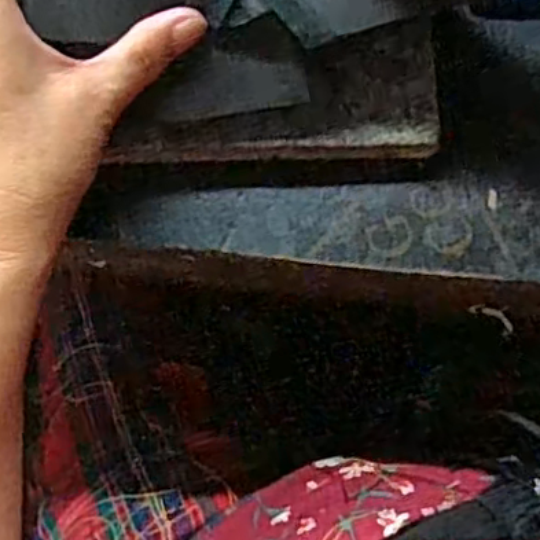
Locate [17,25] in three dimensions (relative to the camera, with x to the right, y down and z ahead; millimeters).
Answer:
(-94, -90, 294)

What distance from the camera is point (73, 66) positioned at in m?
0.30

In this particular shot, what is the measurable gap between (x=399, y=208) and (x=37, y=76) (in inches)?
6.39

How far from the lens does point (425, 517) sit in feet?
1.31

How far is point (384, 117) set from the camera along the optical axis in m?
0.35

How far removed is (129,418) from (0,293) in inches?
9.84

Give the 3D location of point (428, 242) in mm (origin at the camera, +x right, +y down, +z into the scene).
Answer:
(67, -12, 359)

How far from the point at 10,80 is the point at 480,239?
0.668ft

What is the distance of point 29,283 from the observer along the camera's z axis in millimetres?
300

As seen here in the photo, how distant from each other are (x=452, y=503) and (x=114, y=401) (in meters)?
0.22

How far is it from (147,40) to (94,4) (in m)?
0.03

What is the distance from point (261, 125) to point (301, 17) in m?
0.05

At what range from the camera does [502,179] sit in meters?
0.37

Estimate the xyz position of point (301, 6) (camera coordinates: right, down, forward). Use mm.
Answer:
(12, -100, 309)

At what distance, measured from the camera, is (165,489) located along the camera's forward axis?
1.622 ft

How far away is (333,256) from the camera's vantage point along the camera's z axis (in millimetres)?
359

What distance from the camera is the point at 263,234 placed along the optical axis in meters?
0.36

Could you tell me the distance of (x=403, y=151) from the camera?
351 mm
